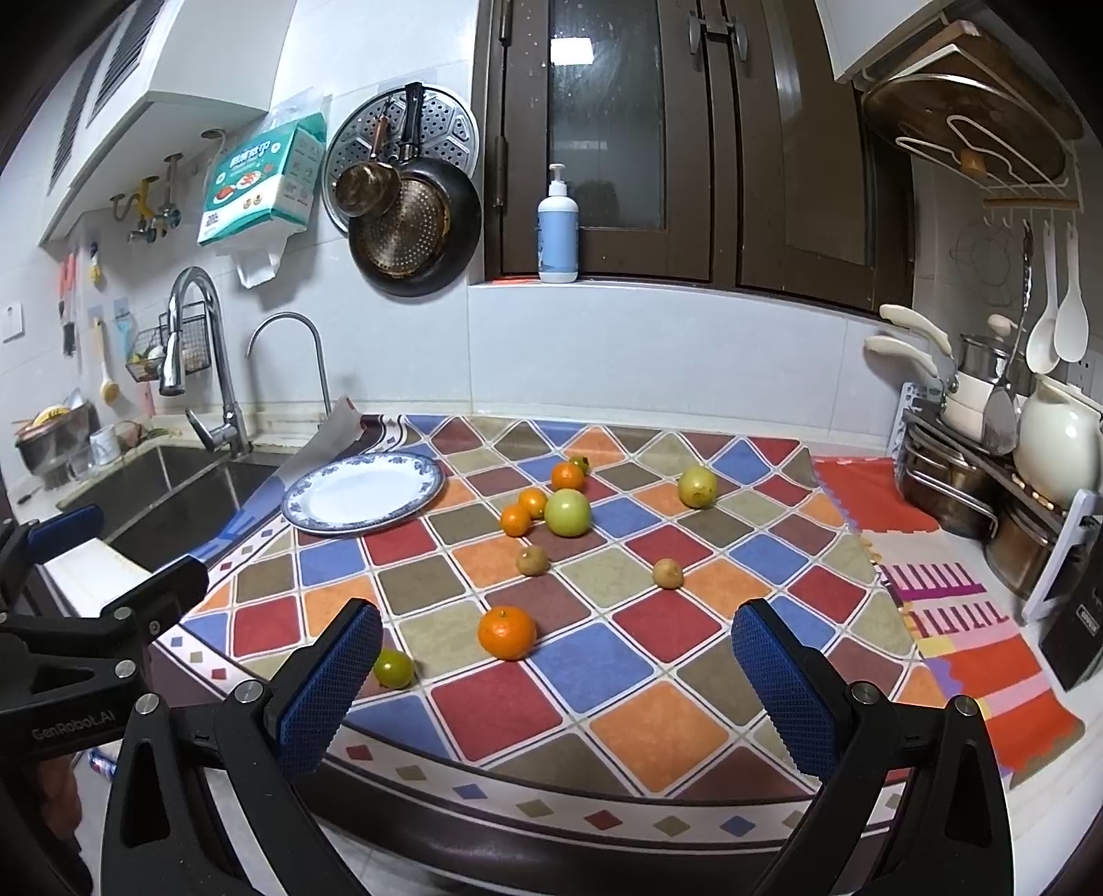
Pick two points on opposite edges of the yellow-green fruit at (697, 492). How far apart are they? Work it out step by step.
Real size: about 5.0 cm
Edges: (696, 465), (699, 509)
Apparent size = sqrt((699 - 696)^2 + (509 - 465)^2) = 44 px
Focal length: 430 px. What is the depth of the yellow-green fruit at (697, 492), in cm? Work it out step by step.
Depth = focal length * real size / apparent size = 430 * 5.0 / 44 = 48.9 cm
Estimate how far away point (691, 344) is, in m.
0.562
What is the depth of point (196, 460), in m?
0.640
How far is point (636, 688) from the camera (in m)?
0.258
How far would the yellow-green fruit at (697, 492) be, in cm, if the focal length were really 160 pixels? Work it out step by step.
Depth = focal length * real size / apparent size = 160 * 5.0 / 44 = 18.2 cm
